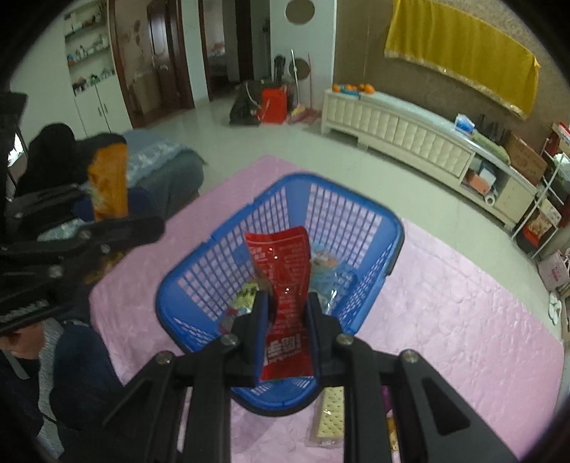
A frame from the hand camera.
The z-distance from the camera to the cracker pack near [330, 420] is 193mm.
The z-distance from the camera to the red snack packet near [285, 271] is 116mm.
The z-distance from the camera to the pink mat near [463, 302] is 289mm.
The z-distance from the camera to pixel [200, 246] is 222mm.
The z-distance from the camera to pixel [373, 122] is 1219mm.
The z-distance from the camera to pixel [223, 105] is 2110mm.
